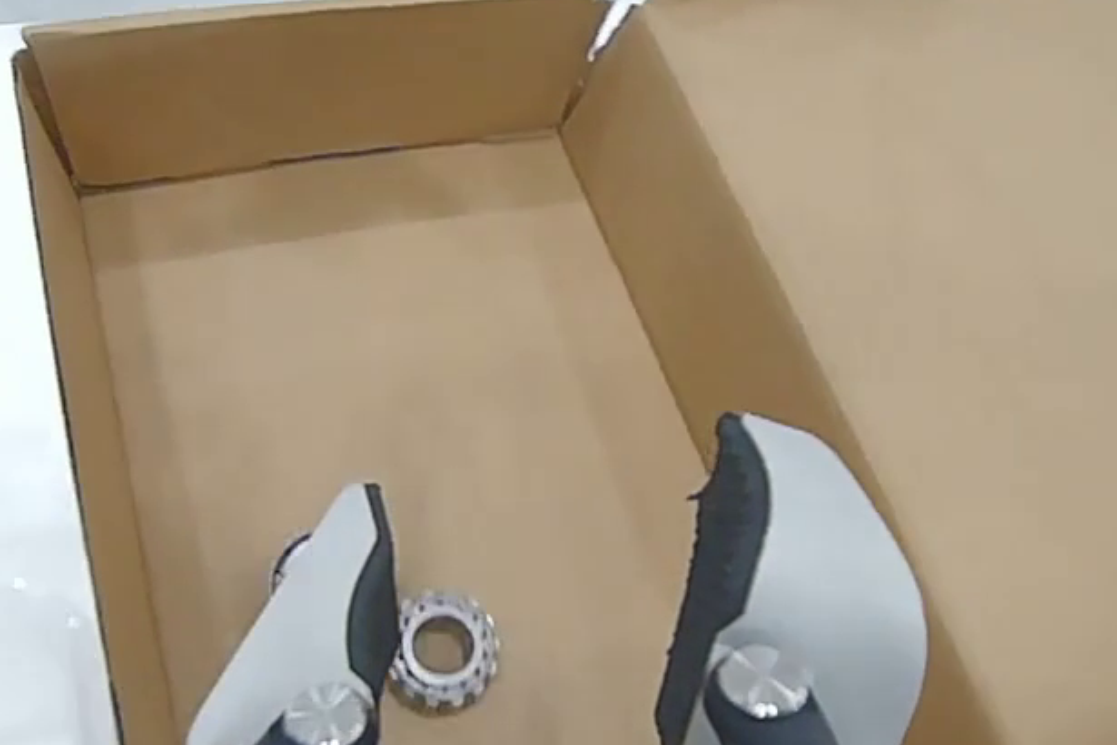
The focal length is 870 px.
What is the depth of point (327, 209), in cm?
33.5
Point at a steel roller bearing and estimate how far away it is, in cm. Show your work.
Location: (420, 684)
Edge pixels: (436, 711), (457, 595)
Span in the image = √((457 − 436)² + (711 − 595)²) = 118 px
Physical span ≈ 3.6 cm
Distance from the camera = focal length × physical span ÷ span in the image = 870 × 3.6 ÷ 118 = 26.5 cm
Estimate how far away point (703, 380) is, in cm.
31.0
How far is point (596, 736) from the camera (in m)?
0.273
